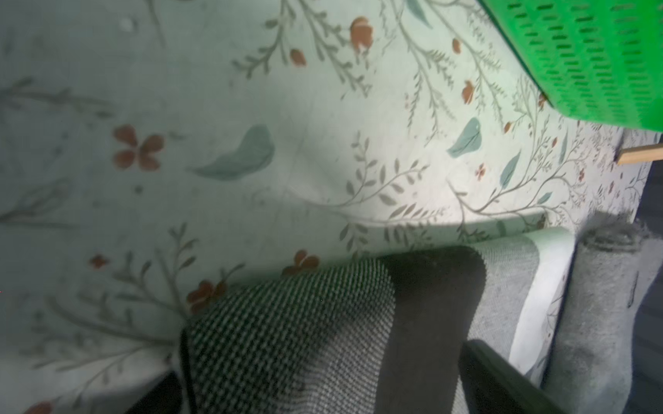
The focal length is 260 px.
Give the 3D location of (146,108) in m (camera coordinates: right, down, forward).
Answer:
(-0.052, -0.026, 0.074)

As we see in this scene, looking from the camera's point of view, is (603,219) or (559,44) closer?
(559,44)

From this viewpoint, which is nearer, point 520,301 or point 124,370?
point 124,370

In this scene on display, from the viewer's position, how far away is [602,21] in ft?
0.339

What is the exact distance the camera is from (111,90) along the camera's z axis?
2.73 inches

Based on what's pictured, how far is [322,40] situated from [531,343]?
29.6 cm

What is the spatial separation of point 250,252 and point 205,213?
21 mm

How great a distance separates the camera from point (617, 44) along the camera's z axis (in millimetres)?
110

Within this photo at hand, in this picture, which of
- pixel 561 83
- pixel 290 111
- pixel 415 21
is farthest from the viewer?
pixel 561 83

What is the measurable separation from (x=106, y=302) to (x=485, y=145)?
0.644 feet

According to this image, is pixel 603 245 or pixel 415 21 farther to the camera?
pixel 603 245

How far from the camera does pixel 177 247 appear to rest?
8.5 centimetres

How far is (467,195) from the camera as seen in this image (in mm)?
164

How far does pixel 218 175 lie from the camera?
0.285 feet

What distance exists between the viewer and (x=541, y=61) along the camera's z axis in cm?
14.4

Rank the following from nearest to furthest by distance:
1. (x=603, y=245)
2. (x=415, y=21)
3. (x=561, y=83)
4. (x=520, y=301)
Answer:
(x=415, y=21) < (x=561, y=83) < (x=520, y=301) < (x=603, y=245)

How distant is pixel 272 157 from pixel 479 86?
13.0cm

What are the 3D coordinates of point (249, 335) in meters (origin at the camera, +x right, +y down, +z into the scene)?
(-0.023, 0.034, 0.075)

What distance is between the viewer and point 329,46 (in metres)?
0.097

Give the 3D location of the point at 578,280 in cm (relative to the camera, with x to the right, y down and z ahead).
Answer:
(29.3, 8.2, 29.9)

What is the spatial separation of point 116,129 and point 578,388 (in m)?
0.478

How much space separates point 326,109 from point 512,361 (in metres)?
0.253

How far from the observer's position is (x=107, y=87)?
69 mm
